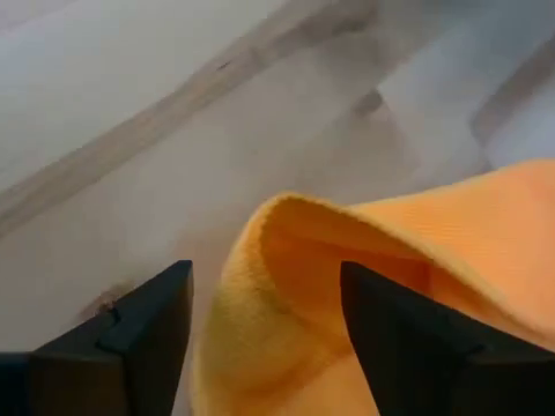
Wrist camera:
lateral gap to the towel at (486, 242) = 8.8 cm to the right
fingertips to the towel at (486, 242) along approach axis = 3.5 cm
